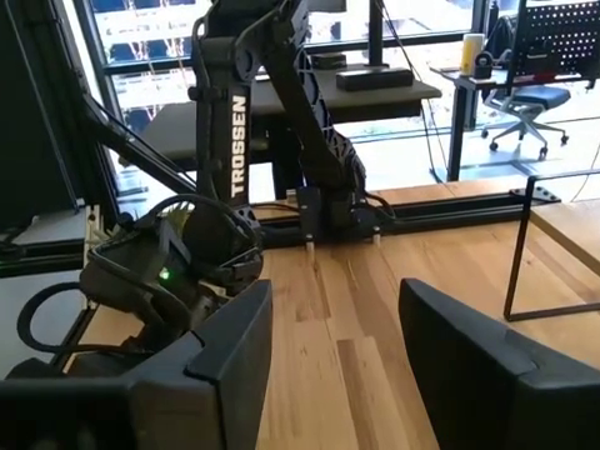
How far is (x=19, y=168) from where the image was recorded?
2.67 m

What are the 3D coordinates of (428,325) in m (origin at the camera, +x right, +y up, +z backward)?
(0.027, -0.022, -0.086)

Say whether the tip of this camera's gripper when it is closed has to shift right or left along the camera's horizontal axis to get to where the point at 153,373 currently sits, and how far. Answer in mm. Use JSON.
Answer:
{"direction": "left", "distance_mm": 33}

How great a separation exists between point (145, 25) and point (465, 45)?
243.4 cm

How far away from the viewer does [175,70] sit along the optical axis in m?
3.36

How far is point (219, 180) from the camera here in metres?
0.37

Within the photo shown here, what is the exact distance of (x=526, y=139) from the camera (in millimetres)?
3461

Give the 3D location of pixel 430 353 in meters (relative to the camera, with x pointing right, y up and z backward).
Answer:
(0.028, -0.027, -0.086)

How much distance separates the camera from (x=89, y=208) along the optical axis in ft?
1.97

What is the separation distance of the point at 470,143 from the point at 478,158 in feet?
1.29

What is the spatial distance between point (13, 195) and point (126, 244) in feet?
10.01

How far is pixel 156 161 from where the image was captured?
0.58m

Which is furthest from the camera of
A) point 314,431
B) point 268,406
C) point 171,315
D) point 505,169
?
point 505,169

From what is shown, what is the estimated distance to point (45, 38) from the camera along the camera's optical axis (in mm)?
495

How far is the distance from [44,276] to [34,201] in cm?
254.6

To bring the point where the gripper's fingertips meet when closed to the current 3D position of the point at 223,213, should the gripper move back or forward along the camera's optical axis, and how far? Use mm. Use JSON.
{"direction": "forward", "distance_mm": 252}

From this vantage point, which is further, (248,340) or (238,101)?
(238,101)

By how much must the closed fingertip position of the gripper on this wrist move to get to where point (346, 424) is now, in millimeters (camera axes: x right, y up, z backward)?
(32, -166, -264)

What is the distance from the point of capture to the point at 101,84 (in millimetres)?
3392

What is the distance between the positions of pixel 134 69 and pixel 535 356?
150.07 inches

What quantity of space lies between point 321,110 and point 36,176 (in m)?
2.82

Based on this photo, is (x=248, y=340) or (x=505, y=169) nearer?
(x=248, y=340)

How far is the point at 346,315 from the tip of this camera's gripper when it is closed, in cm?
41.1

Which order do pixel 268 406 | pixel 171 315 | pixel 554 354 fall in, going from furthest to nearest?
1. pixel 268 406
2. pixel 171 315
3. pixel 554 354

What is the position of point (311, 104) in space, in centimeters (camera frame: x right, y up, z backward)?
(1.5, 15.2, -51.0)

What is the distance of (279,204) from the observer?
781mm

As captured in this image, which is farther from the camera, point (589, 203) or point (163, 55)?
point (163, 55)
